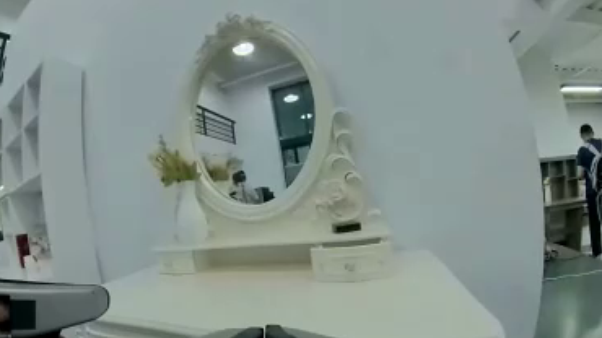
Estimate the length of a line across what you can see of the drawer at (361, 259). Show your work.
True size: about 17.0 cm
Edge pixels: (311, 265), (390, 257)
Size in the image = sqrt((390 - 311)^2 + (265 - 257)^2) = 79 px
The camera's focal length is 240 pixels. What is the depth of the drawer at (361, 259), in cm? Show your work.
Depth = focal length * true size / size in the image = 240 * 17.0 / 79 = 51.6 cm
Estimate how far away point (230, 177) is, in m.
0.912
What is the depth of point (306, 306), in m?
0.418
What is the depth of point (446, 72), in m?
0.577
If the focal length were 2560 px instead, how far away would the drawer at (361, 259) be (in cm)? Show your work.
Depth = focal length * true size / size in the image = 2560 * 17.0 / 79 = 550.9 cm
